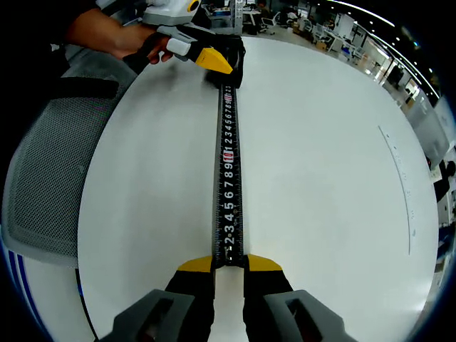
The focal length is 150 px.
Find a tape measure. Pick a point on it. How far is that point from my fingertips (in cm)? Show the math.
Where the fingertips would meet: at (234, 250), depth ≈ 12.5 cm
Tape measure: at (229, 231), depth ≈ 11.5 cm
Ahead = object depth - fingertip depth = 11.5 - 12.5 = -1.0 cm
Right of the fingertips ≈ -0.5 cm
Down from the fingertips ≈ -2.2 cm
Straight-line distance = √(ahead² + right² + down²) = √((-1.0)² + (-0.5)² + (-2.2)²) = 2.5 cm
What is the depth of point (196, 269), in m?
0.081
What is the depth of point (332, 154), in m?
0.168
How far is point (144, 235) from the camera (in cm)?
13.0
